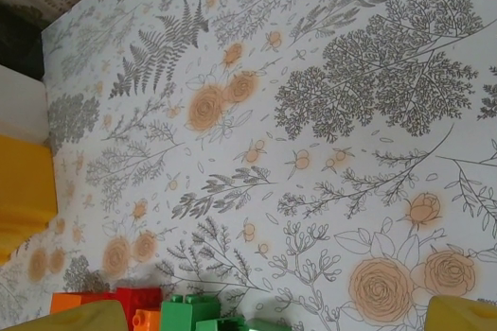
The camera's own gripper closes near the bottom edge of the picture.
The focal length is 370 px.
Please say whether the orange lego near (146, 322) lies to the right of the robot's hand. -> no
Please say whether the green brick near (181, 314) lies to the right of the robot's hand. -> no
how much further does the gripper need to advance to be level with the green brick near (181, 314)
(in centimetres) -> 12.8
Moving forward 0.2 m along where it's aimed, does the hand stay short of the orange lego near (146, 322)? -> no
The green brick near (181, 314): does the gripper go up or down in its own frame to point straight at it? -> down
